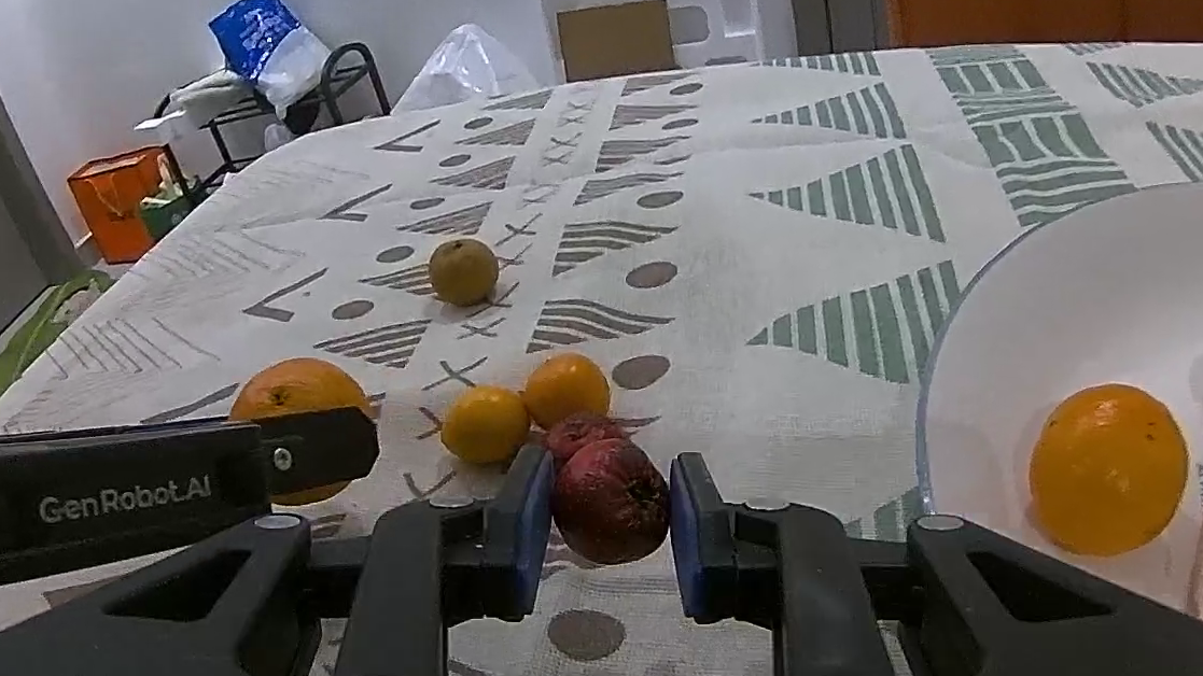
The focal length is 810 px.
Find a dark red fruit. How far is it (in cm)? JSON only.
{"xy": [607, 498], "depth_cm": 11.7}
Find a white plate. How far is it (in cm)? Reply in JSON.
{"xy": [1134, 290], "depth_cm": 19.6}
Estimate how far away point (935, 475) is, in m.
0.150
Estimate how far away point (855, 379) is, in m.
0.223
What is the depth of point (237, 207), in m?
0.457
